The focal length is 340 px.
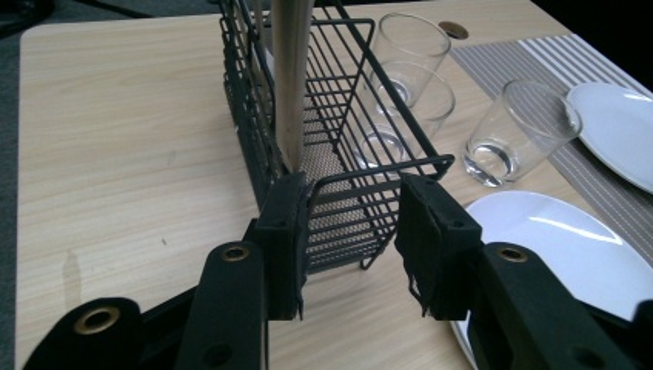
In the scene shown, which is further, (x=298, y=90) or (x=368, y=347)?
(x=368, y=347)

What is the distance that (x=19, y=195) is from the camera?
0.834 feet

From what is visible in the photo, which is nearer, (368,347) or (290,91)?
(290,91)

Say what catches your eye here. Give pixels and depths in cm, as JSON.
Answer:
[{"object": "pale handle", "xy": [293, 76], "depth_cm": 9.3}]

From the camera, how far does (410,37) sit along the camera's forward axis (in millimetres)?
362

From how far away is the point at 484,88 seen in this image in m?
0.443

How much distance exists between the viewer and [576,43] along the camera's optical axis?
570 mm

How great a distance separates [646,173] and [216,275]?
20.39 inches

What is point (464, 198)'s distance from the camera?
12.99 inches

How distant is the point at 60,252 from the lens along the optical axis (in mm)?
236

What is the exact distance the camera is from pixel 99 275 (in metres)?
0.232

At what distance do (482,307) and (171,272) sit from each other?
227mm

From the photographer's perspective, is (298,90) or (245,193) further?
(245,193)

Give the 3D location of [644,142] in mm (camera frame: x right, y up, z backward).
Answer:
(412, 55, -429)

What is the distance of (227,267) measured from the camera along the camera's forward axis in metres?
0.067

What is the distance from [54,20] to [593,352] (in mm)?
1795

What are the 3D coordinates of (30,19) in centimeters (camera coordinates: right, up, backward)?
(-111.3, 62.3, -125.1)

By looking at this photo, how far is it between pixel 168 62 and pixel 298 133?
1.060 feet
